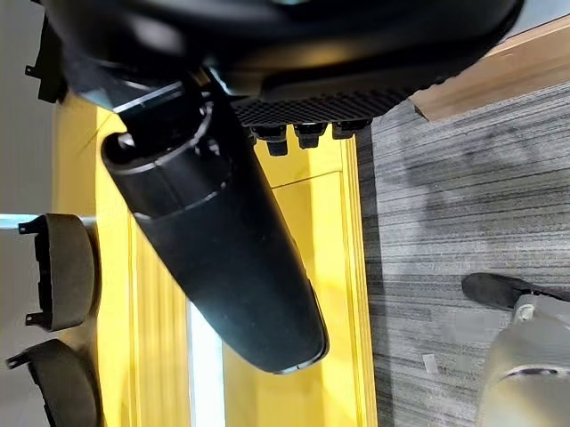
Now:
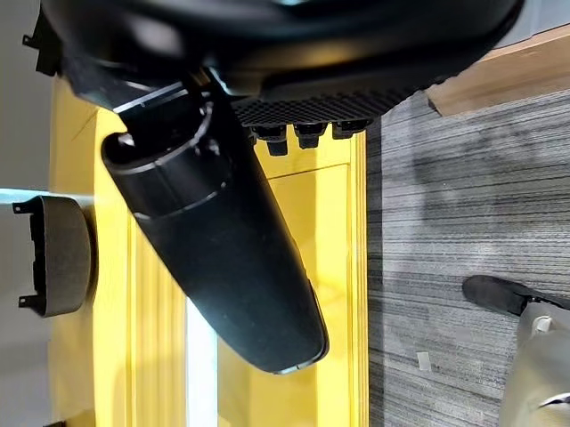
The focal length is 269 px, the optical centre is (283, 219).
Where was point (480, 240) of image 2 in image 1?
[475, 238]
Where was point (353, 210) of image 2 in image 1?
[348, 215]
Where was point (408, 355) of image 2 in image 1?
[414, 358]
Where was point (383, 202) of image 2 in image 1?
[378, 207]
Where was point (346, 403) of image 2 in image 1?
[354, 410]
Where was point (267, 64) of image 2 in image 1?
on the gripper
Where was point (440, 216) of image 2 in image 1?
[434, 217]
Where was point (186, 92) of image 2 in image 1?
on the gripper
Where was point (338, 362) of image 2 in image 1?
[343, 367]
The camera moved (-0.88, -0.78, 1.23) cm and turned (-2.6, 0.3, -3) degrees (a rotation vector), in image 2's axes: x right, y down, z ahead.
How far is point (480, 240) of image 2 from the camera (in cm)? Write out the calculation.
In image 1: (475, 238)
Lens distortion: small
Corrected for the turn = (475, 238) rotated by (2.6, -0.3, 3) degrees = (471, 236)
Shift in x = 471 − 480 = -9 px, too small to triangulate
Depth by eye ≈ 54.4 cm
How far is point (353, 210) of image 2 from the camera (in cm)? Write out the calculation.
In image 1: (348, 215)
Lens distortion: small
Corrected for the turn = (348, 215) rotated by (2.6, -0.3, 3) degrees = (347, 206)
Shift in x = 347 − 353 = -6 px, too small to triangulate
Depth by eye ≈ 53.4 cm
